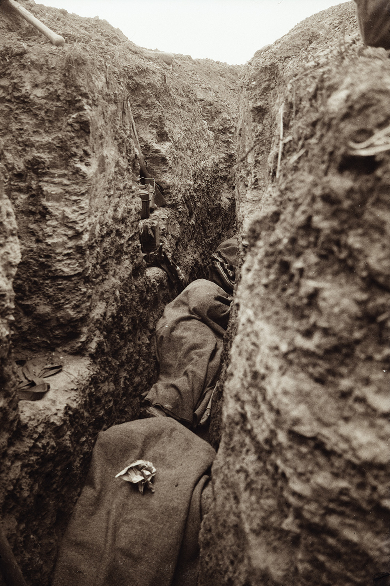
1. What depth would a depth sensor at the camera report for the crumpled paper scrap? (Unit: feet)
Approx. 5 ft
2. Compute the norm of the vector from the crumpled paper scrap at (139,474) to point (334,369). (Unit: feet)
Approx. 3 ft
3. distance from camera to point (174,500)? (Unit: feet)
Approx. 4 ft
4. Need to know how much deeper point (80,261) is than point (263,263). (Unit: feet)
Approx. 2 ft
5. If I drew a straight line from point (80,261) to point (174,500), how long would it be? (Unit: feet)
Approx. 3 ft
